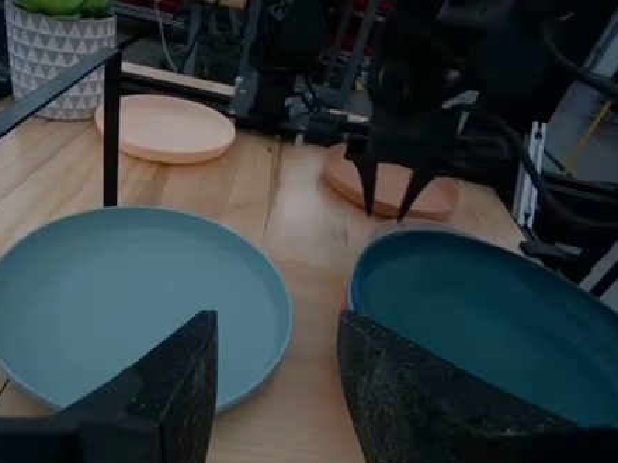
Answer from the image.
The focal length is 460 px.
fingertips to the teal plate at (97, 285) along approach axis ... 17.6 cm
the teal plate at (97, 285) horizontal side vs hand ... left
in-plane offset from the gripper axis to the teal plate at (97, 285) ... left by 10.6 cm and down by 6.4 cm
